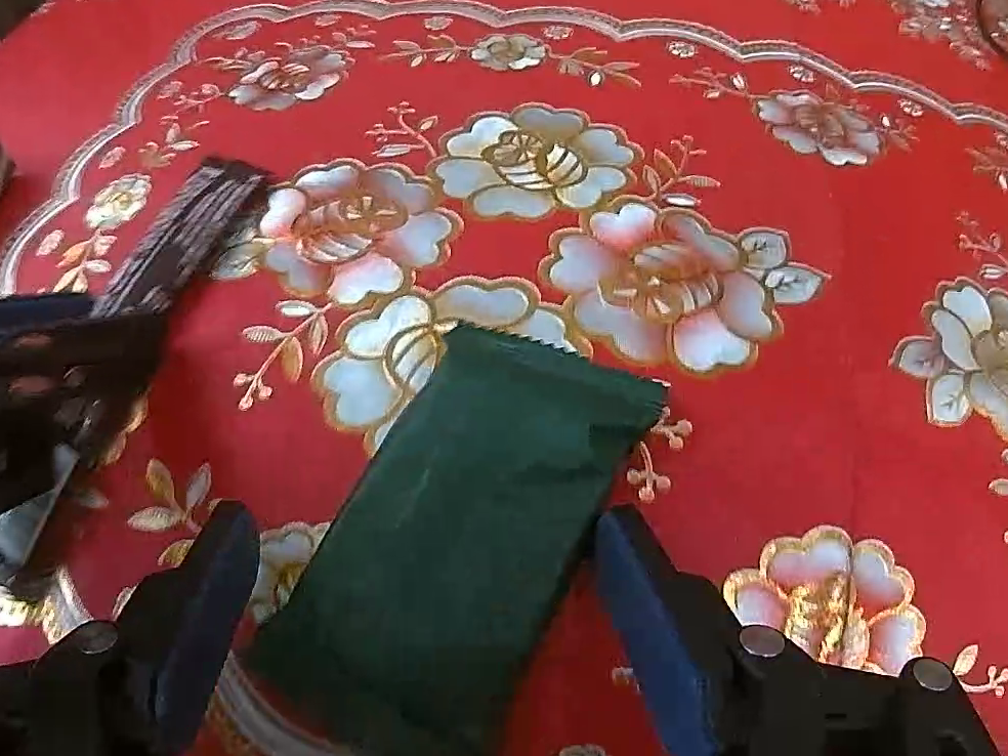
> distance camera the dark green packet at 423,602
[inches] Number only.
4.5
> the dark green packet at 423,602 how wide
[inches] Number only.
1.8
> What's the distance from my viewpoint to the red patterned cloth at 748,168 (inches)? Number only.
6.7
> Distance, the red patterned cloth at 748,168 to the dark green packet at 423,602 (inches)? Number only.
6.1
